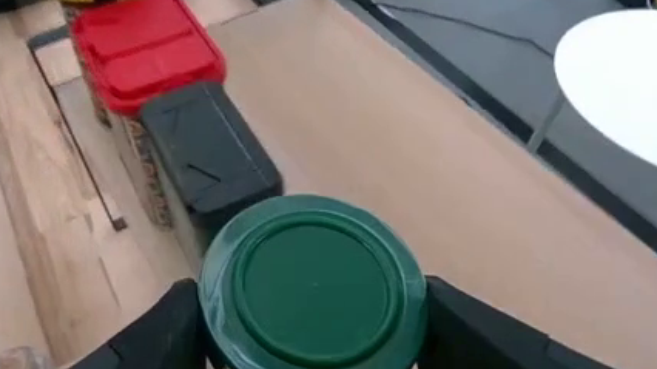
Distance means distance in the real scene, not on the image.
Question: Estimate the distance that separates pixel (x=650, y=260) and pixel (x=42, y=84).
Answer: Straight line: 54.0 centimetres.

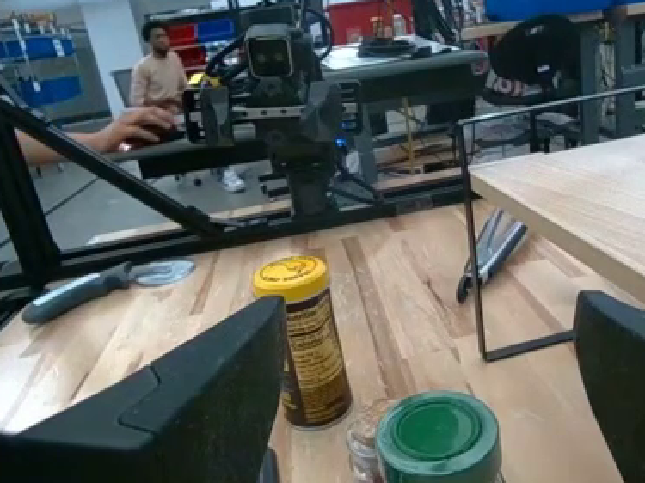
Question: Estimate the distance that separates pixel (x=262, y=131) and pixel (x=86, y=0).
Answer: Straight line: 470.0 centimetres.

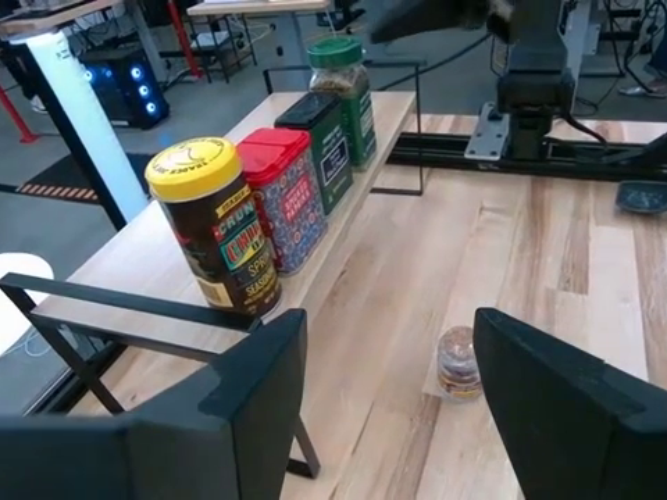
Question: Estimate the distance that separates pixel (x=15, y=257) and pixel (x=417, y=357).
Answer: Straight line: 91.1 centimetres.

